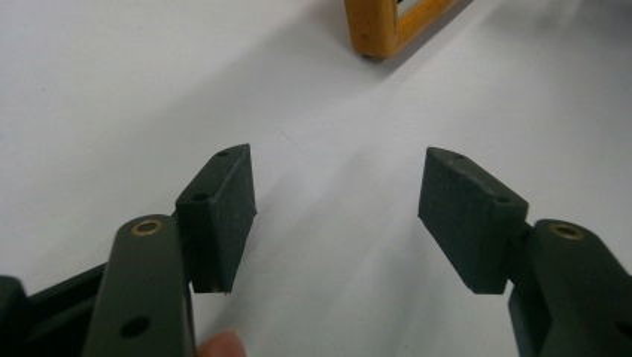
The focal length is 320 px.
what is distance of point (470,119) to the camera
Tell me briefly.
The camera sees point (470,119) at a depth of 153 millimeters.
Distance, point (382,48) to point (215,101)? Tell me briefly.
Taking depth into account, point (382,48) and point (215,101) are 80 millimeters apart.
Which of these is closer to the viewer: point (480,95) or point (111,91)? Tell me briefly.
From the camera's viewpoint, the closer of point (480,95) and point (111,91) is point (111,91).
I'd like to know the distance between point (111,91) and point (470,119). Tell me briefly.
In the real scene, point (111,91) and point (470,119) are separated by 162 millimeters, point to point.
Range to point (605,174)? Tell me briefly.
Seen from the camera, point (605,174) lies at a depth of 147 millimeters.
